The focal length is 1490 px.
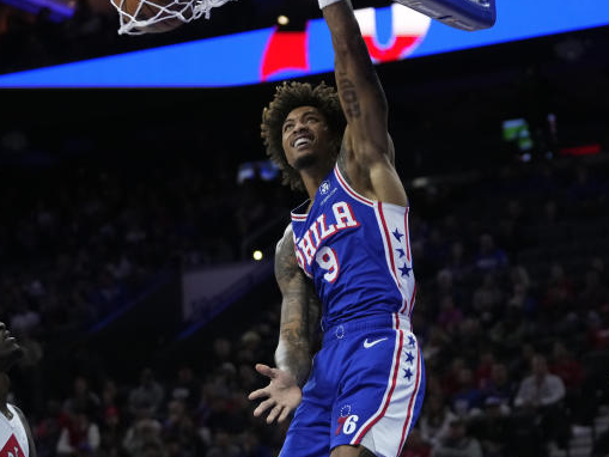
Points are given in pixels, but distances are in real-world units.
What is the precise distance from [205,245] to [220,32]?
19.7ft

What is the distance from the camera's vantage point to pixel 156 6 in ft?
18.7

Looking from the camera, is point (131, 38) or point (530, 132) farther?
point (530, 132)

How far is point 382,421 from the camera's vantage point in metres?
5.30

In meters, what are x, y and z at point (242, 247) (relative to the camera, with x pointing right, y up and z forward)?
(-1.05, -0.31, 25.13)

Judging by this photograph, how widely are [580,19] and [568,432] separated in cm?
610

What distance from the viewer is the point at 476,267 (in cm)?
2066

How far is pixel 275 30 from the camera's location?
20779mm

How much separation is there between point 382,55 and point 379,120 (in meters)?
14.8

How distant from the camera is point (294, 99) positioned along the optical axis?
20.0ft

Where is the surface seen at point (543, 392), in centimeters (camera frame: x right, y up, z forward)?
(260, -179, 1620)

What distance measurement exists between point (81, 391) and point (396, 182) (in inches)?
591

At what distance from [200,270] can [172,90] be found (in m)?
3.56

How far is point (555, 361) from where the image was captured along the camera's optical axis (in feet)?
54.6

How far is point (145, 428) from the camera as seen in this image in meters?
18.1

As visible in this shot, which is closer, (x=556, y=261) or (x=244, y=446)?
(x=244, y=446)

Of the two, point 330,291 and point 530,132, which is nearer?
point 330,291

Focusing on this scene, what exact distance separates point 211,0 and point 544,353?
41.3 ft

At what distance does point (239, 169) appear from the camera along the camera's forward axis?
1116 inches

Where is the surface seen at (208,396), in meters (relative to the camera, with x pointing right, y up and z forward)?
(-1.21, -2.13, 18.79)

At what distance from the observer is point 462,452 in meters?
15.2

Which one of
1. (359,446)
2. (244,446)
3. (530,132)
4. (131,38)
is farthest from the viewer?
(530,132)

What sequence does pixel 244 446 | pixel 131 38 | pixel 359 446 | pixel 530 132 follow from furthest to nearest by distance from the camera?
pixel 530 132 > pixel 131 38 > pixel 244 446 > pixel 359 446
